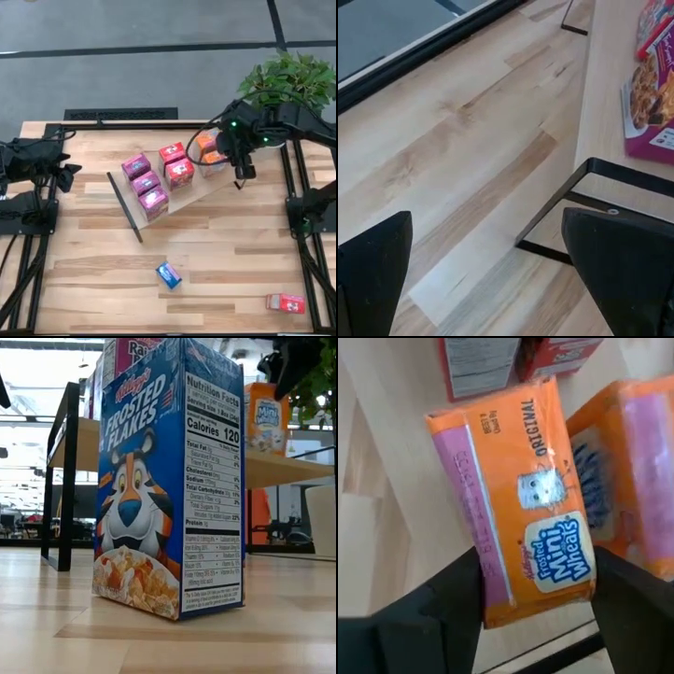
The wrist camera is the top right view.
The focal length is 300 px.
**Question:** How far away from the viewer does pixel (466, 202) sit in millimetres?
**Answer:** Approximately 348 mm

**Question:** Quick one: depth of the shelf at pixel (605, 111) in millimetres?
**Answer:** Approximately 262 mm

**Question:** Depth reading at pixel (375, 259) in millimetres?
**Answer:** Approximately 69 mm

**Question:** What distance separates the shelf at pixel (605, 111) from pixel (489, 151) in millimetres?
**Answer:** Approximately 165 mm

**Question:** So how far is pixel (499, 307) from pixel (375, 259) in millimetres?
**Answer:** Approximately 265 mm

